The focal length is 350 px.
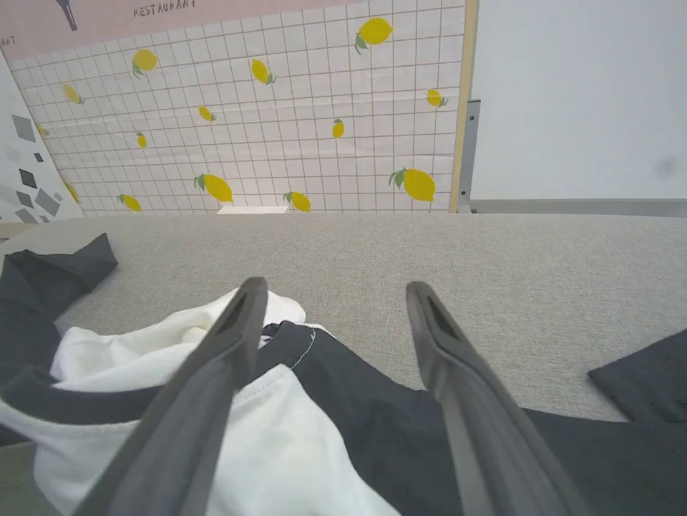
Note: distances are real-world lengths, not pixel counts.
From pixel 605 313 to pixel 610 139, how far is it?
90.8 cm

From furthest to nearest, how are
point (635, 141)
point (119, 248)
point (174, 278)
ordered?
1. point (635, 141)
2. point (119, 248)
3. point (174, 278)

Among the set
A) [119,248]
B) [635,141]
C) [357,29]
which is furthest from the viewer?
[635,141]

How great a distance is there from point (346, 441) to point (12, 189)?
1.603 meters

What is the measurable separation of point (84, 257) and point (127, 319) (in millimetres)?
122

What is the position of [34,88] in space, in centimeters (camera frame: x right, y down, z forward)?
(-90.2, -49.7, 95.5)

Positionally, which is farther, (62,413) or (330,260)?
(330,260)

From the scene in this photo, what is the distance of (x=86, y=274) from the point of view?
35.1 centimetres

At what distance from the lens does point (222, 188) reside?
1039 millimetres

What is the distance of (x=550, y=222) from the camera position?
400mm

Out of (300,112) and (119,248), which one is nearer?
(119,248)

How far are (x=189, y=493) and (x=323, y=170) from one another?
939 mm

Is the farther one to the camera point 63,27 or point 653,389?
point 63,27

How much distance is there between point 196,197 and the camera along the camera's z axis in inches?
42.38

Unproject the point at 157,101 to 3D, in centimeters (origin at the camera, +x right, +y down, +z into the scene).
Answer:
(-50.1, -42.4, 92.3)

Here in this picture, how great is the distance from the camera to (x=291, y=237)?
16.40 inches

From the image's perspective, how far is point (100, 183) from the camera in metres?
1.107

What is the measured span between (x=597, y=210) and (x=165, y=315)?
46.53 inches

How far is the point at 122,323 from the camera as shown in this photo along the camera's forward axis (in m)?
0.304

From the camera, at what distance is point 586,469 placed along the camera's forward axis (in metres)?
0.176

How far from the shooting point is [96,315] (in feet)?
1.035

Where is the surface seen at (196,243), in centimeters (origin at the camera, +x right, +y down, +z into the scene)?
(-17.8, -1.8, 42.2)

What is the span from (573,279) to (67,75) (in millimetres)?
1255
